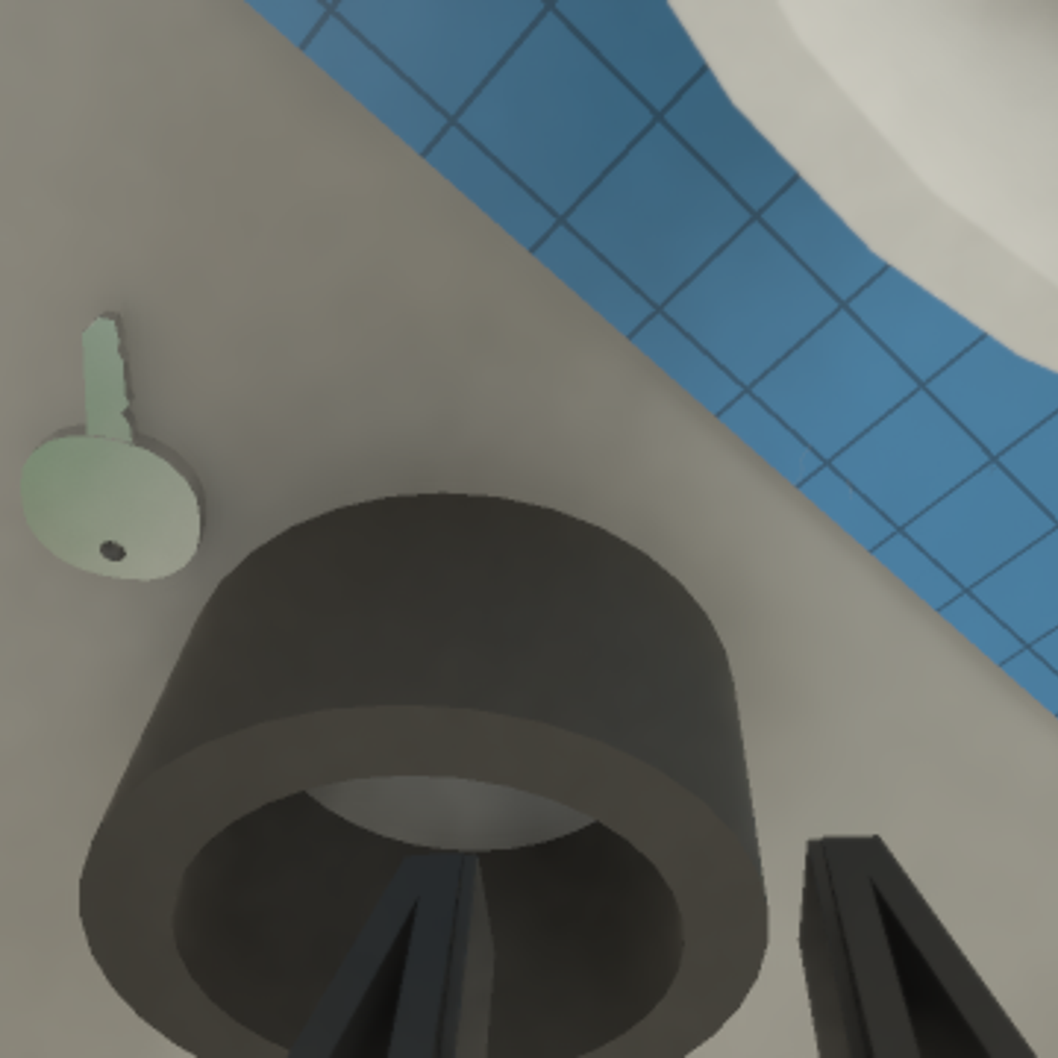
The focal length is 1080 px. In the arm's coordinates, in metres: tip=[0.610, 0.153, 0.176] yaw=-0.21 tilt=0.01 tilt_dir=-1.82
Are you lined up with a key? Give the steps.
Key: at (113, 480)
Spot straight below the gripper: (622, 380)
Offset right in the picture ≈ -0.079 m
Offset up in the picture ≈ -0.012 m
Picture right, in the arm's axes = (cos(yaw), sin(yaw)) = (cos(-0.21), sin(-0.21)) = (0.978, -0.208)
Picture up, in the arm's axes = (-sin(yaw), cos(yaw)) = (0.208, 0.978)
Move = offset right · picture right + offset up · picture up = -0.079 · (0.978, -0.208) + (-0.012) · (0.208, 0.978) = (-0.080, 0.005) m
Target = tip + move = (0.610, 0.153) + (-0.080, 0.005) = (0.530, 0.158) m
Length of the move = √((-0.080)² + 0.005²) = 0.080 m
Lined up (within 0.02 m)? 0.080 ≥ 0.02, so no
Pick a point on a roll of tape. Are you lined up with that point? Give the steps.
Roll of tape: at (448, 689)
Spot straight below the gripper: (622, 380)
Offset right in the picture ≈ -0.023 m
Offset up in the picture ≈ -0.019 m
Picture right, in the arm's axes = (cos(yaw), sin(yaw)) = (cos(-0.21), sin(-0.21)) = (0.978, -0.208)
Picture up, in the arm's axes = (-sin(yaw), cos(yaw)) = (0.208, 0.978)
Move = offset right · picture right + offset up · picture up = -0.023 · (0.978, -0.208) + (-0.019) · (0.208, 0.978) = (-0.026, -0.014) m
Target = tip + move = (0.610, 0.153) + (-0.026, -0.014) = (0.584, 0.139) m
Length of the move = √((-0.026)² + (-0.014)²) = 0.030 m
Lined up (within 0.02 m)? 0.030 ≥ 0.02, so no
